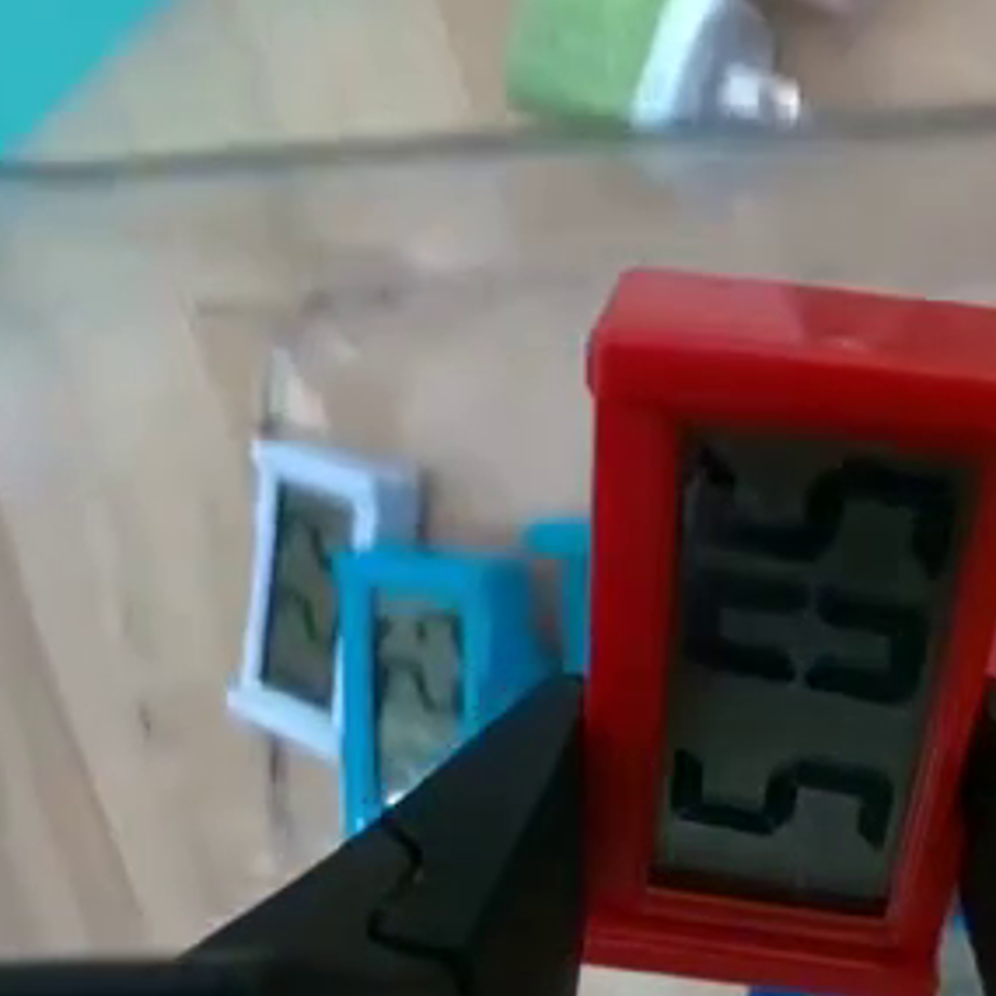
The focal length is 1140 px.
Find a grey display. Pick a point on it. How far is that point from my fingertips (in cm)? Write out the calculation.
Where the fingertips would meet: at (780, 724), depth ≈ 10.9 cm
Grey display: at (826, 522), depth ≈ 7.9 cm
Forward = object depth − fingertip depth = 7.9 − 10.9 = -3.0 cm
Right of the fingertips ≈ 0.0 cm
Down from the fingertips ≈ -1.9 cm
Total distance = √(forward² + right² + down²) = √((-3.0)² + 0.0² + (-1.9)²) = 3.6 cm
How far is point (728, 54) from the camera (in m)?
0.194
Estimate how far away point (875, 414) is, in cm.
7.3
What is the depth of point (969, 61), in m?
0.183
